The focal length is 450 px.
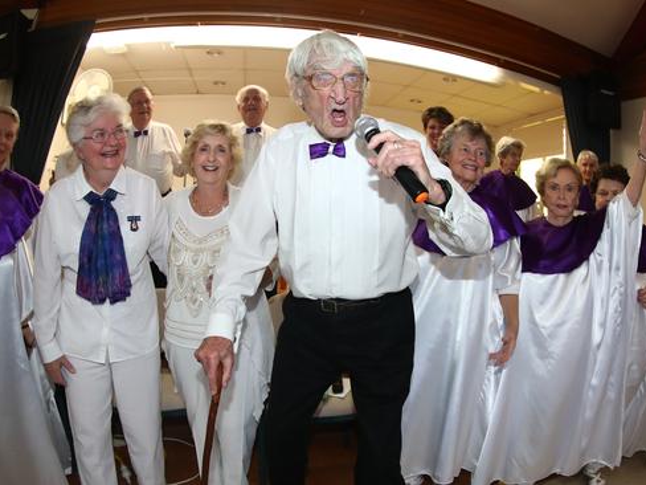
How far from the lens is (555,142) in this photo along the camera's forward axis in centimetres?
921

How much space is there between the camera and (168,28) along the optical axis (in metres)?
4.36

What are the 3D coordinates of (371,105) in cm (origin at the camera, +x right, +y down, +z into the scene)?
(97, -274, 908)

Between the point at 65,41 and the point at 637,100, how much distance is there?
6805 mm

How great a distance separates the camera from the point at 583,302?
239 centimetres

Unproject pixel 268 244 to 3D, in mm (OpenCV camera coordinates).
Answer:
(-183, 7, 1508)

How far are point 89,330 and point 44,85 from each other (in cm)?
337

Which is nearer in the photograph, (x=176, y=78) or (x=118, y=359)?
(x=118, y=359)

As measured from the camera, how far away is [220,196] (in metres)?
2.07

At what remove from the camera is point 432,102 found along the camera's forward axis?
849 centimetres

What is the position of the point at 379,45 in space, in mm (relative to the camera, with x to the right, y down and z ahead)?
(596, -2080, 4799)

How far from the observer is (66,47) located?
4126 mm

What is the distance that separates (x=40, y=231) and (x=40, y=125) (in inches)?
117

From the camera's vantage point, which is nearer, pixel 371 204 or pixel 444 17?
pixel 371 204

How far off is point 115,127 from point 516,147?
10.4ft

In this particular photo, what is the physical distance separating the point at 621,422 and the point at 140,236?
264cm

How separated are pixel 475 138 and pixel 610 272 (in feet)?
3.55

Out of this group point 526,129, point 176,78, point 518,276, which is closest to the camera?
point 518,276

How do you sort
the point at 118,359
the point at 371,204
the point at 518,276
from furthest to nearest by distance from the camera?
the point at 518,276 → the point at 118,359 → the point at 371,204

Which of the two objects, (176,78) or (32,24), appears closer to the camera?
(32,24)

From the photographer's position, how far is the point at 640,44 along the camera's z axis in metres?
5.75

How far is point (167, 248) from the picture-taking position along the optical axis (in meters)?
2.01

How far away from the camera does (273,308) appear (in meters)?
2.75
